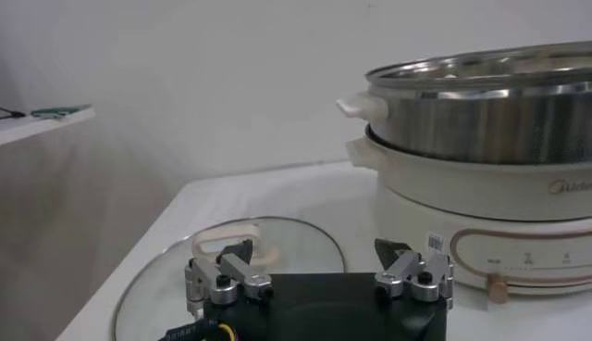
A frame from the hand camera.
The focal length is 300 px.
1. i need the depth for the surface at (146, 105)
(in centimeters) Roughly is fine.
68 centimeters
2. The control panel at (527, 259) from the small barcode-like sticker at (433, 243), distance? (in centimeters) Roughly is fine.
8 centimeters
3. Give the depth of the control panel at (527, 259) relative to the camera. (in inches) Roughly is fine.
11 inches
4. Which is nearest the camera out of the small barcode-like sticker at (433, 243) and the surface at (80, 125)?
the small barcode-like sticker at (433, 243)
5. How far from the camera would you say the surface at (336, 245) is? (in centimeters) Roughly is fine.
43 centimeters
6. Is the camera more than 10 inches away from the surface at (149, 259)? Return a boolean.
true
